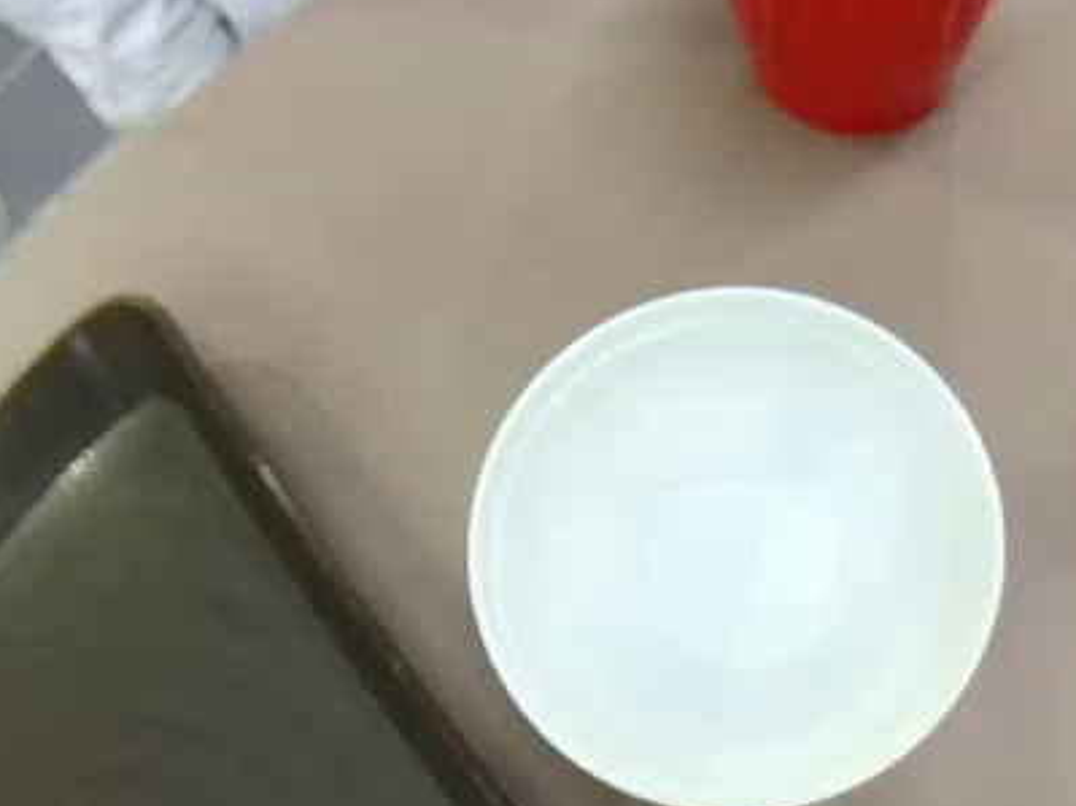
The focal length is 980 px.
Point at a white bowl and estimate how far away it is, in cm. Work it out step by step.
Pixel: (734, 551)
Edges: (467, 551), (1004, 551)
Size in the image = 1004 - 467 = 537 px
Real size ≈ 11.1 cm
Distance from the camera = focal length * real size / size in the image = 980 * 11.1 / 537 = 20.3 cm
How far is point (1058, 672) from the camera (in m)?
0.225
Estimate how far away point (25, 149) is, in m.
1.474
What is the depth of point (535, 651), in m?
0.201
